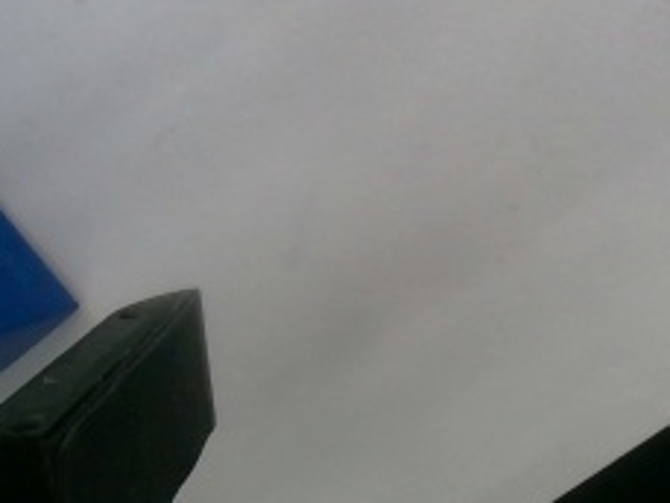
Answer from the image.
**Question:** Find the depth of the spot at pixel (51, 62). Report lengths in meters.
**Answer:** 0.203 m

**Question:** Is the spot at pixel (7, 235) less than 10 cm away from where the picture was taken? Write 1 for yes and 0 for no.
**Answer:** 0

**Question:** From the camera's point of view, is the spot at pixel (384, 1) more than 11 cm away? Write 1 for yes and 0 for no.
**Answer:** 1

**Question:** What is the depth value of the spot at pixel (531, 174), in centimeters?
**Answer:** 19.3 cm

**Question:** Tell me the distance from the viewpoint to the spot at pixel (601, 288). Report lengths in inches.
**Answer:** 7.6 in

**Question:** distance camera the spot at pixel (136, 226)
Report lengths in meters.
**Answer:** 0.205 m

